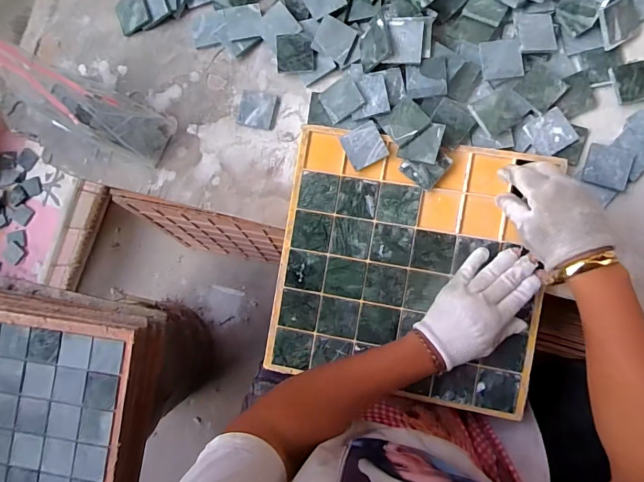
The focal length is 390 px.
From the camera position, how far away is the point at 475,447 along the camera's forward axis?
510mm

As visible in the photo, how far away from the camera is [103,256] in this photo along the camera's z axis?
1.003m

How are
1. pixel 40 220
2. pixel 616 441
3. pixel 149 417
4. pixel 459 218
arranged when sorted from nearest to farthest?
1. pixel 616 441
2. pixel 459 218
3. pixel 149 417
4. pixel 40 220

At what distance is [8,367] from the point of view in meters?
0.549

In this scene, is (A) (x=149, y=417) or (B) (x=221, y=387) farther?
(B) (x=221, y=387)

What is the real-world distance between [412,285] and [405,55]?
0.293m

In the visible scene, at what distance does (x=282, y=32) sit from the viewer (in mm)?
526

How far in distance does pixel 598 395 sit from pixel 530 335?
114 millimetres

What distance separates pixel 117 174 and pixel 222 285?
0.507 metres

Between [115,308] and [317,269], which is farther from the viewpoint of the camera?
[115,308]

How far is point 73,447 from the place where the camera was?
0.539 m

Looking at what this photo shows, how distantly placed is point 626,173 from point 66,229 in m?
1.041

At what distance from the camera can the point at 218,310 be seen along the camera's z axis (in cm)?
99.8

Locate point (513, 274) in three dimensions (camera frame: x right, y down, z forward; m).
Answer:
(0.215, 0.038, 0.434)

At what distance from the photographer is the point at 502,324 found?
0.422 meters

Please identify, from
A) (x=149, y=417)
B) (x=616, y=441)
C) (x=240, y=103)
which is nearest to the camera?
(x=616, y=441)

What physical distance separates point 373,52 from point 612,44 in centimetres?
29.4

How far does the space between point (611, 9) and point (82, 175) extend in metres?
0.715

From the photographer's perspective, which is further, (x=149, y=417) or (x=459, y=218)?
(x=149, y=417)

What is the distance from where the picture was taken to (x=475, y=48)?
49.3 centimetres

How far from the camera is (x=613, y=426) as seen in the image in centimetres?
34.5

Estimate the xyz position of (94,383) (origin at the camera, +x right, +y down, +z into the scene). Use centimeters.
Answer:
(-32.7, 20.4, 55.5)

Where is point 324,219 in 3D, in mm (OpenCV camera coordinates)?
(4, -29, 508)
